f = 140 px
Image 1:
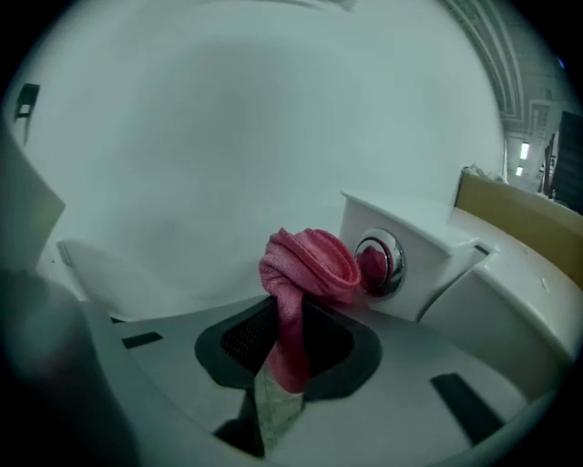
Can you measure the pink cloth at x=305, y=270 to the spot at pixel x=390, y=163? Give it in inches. 11.5 inches
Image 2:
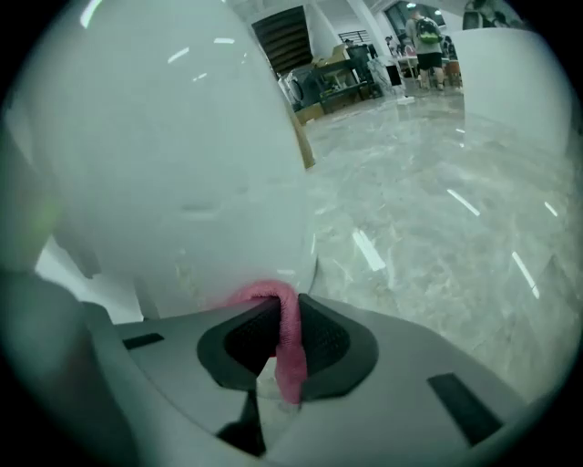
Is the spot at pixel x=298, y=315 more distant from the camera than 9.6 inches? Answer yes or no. No
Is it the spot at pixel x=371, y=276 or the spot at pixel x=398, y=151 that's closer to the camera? The spot at pixel x=371, y=276
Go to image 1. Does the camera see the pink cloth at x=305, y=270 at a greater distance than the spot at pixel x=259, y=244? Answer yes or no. No
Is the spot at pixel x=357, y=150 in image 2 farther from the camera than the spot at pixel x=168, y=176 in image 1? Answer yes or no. Yes
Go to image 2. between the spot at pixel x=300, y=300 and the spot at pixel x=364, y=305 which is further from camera The spot at pixel x=364, y=305
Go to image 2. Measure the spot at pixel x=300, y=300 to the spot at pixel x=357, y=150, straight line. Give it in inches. 26.3 inches
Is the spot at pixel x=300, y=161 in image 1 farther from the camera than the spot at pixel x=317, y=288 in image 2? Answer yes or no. No
